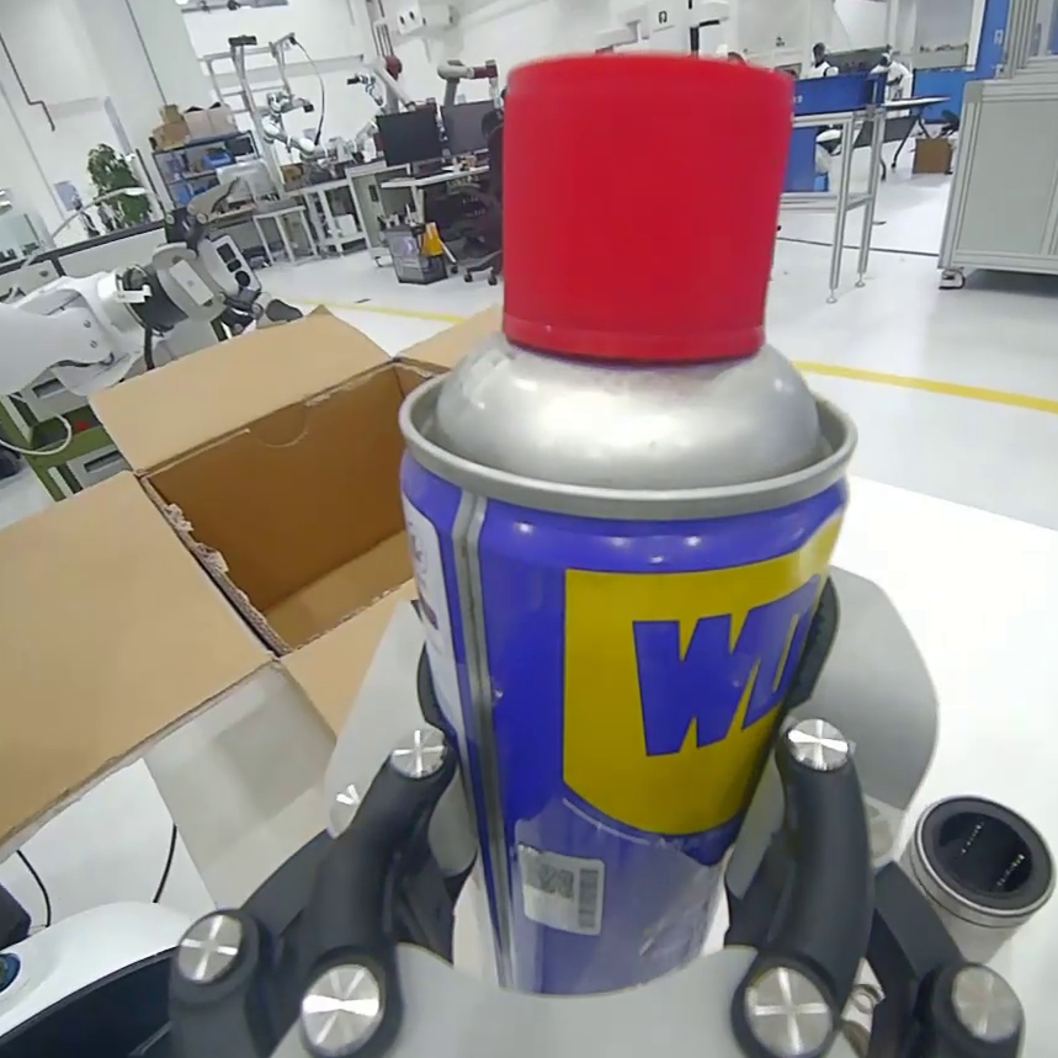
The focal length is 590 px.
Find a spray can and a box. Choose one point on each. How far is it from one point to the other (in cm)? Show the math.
Spray can: at (626, 492), depth: about 6.4 cm
Box: at (198, 613), depth: about 27.2 cm
Gap in the image plane: about 19.1 cm
Depth gap = 27.2 - 6.4 = 20.8 cm
Total distance = sqrt(gap in the image plane^2 + depth gap^2) = sqrt(19.1^2 + 20.8^2) = 28.2 cm
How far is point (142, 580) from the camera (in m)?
0.30
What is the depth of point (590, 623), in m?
0.07
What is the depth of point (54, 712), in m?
0.23
